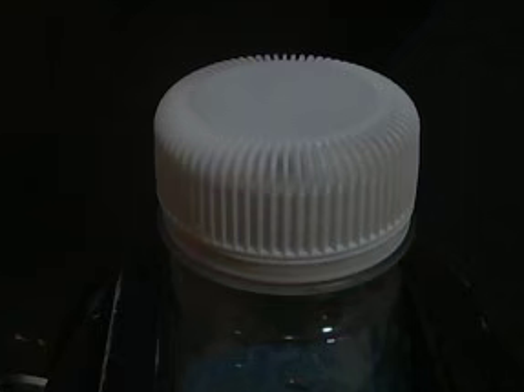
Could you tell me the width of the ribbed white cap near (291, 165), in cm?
I'd estimate 2.7 cm.
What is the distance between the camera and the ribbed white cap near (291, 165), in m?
Approximately 0.068 m.
